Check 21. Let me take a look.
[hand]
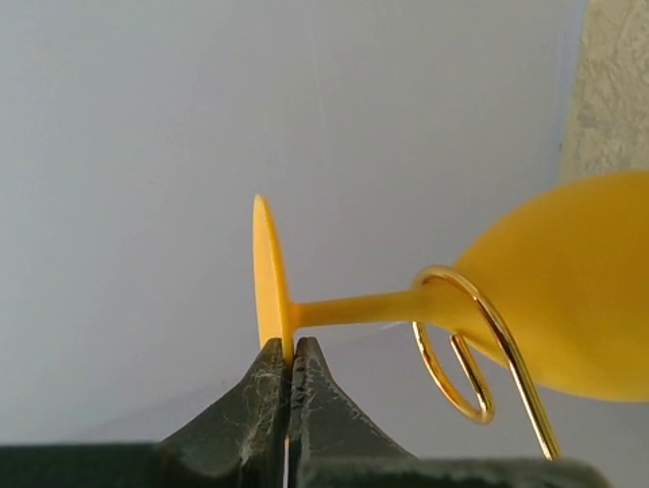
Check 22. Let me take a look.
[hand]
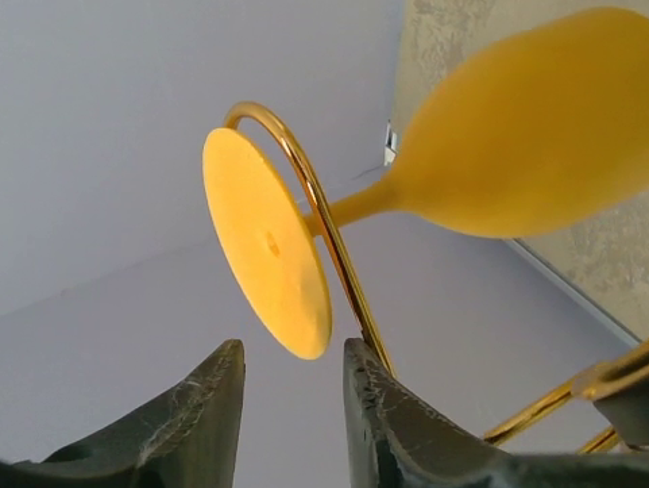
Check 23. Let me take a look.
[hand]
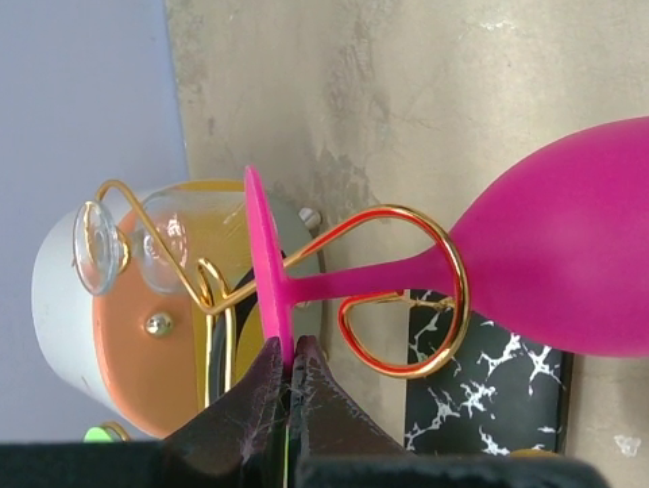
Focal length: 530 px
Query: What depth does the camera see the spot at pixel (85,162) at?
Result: 67.9cm
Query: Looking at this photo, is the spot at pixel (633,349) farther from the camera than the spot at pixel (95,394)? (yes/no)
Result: no
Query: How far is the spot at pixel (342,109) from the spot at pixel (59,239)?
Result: 30.3cm
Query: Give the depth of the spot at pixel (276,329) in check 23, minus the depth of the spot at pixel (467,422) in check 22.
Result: -29.7cm
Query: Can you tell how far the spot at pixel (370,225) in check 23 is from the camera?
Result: 52.7cm
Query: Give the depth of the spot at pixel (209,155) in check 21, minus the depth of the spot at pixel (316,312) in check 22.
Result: 28.2cm
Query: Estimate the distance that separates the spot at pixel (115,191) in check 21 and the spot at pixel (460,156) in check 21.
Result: 31.7cm
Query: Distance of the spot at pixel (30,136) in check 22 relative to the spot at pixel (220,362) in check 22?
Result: 37.6cm
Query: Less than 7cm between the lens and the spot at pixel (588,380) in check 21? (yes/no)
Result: no
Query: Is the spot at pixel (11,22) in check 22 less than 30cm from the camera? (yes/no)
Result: no
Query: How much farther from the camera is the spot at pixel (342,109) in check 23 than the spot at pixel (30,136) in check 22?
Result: 12.9cm
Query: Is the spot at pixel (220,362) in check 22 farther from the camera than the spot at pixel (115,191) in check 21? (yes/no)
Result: no
